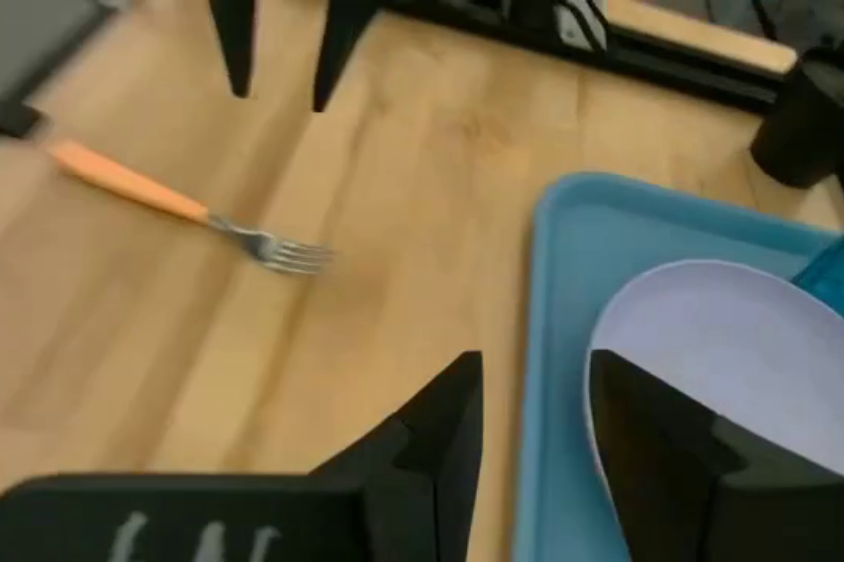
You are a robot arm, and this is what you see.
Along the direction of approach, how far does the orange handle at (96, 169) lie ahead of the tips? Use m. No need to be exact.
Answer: About 0.24 meters
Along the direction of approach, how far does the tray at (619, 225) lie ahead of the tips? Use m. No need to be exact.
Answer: About 0.31 meters
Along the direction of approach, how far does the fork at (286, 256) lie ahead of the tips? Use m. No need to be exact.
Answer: About 0.22 meters
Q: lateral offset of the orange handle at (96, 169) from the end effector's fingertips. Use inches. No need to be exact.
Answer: Left 11 inches
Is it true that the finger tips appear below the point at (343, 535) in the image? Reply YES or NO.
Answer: NO
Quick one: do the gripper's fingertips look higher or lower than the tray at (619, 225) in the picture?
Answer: Lower
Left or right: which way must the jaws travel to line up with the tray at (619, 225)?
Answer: Right
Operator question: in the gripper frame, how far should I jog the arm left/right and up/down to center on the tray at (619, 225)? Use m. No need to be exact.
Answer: Right 0.10 meters / down 0.05 meters
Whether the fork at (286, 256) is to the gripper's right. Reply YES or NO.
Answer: NO
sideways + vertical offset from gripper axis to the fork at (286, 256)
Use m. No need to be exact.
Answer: Left 0.14 meters / down 0.04 meters
